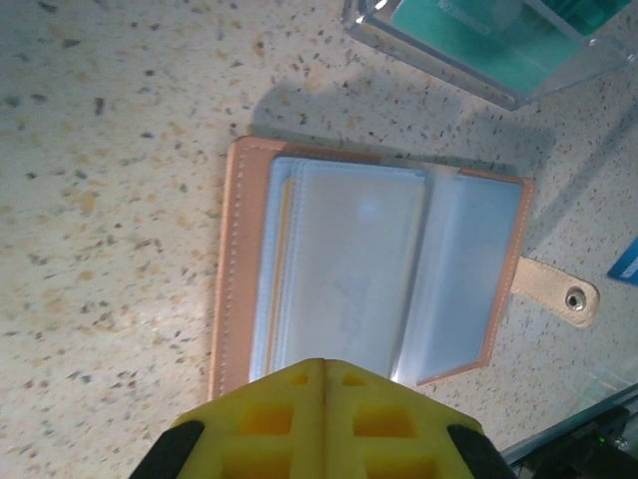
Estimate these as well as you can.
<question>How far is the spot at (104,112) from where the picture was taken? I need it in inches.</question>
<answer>Maybe 3.8 in.</answer>
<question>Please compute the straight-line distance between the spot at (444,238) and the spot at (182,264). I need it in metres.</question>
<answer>Estimated: 0.105 m.</answer>
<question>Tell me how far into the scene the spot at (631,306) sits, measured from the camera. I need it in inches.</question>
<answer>About 14.0 in.</answer>
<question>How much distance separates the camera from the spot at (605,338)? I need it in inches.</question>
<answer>Roughly 13.4 in.</answer>
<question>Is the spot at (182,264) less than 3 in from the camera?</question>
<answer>No.</answer>
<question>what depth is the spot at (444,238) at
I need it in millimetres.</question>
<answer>164 mm, roughly.</answer>
